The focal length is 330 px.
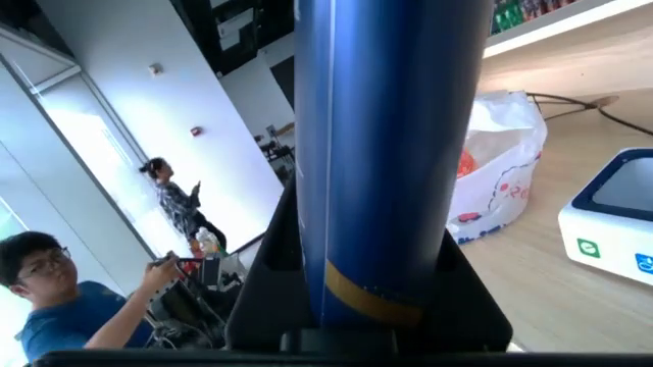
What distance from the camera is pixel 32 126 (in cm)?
231.6

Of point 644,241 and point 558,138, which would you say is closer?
point 644,241

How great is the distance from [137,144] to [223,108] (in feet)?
3.339

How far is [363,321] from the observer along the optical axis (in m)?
0.064

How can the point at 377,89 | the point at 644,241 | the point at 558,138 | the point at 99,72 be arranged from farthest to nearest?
the point at 99,72, the point at 558,138, the point at 644,241, the point at 377,89

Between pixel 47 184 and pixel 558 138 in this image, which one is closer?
pixel 558 138

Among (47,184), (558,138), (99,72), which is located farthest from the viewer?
(99,72)

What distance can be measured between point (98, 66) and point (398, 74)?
4318 mm

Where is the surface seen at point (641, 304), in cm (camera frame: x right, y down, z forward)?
(24.9, 9.4, 26.0)

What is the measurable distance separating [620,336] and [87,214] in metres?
2.966

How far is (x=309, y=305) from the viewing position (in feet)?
0.233

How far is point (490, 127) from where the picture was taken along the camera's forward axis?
44.4 centimetres

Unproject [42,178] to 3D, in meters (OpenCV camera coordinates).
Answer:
(-1.989, -0.039, 2.339)

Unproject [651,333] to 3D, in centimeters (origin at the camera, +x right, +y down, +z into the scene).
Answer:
(23.6, 10.8, 24.0)

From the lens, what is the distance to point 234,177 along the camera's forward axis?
3.991 meters

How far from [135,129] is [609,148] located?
13.382 ft

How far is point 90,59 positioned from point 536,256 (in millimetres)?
4276

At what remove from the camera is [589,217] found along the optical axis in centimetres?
29.0

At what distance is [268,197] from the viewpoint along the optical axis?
4.093 meters

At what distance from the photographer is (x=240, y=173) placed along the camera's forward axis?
400.2 cm

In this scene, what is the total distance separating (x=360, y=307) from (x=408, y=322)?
0.038 ft

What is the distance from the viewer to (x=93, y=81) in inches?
136.54
